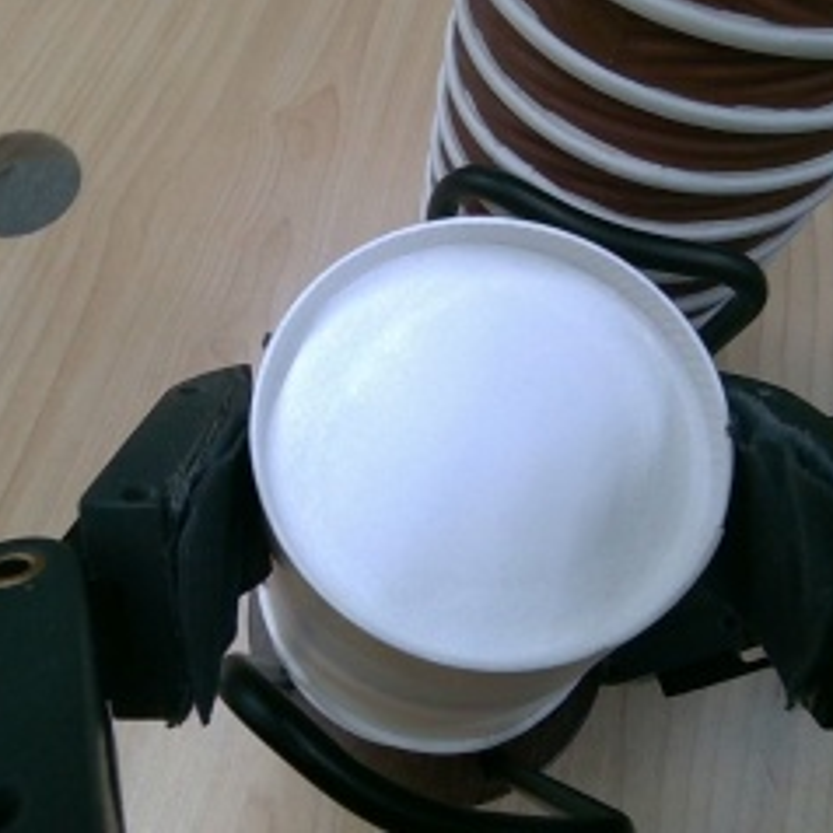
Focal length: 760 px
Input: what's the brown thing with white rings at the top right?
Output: a stack of cups
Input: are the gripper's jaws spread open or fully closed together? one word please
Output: open
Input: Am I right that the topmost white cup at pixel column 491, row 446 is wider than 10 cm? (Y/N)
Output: N.
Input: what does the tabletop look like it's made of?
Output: light wood or wood-look laminate
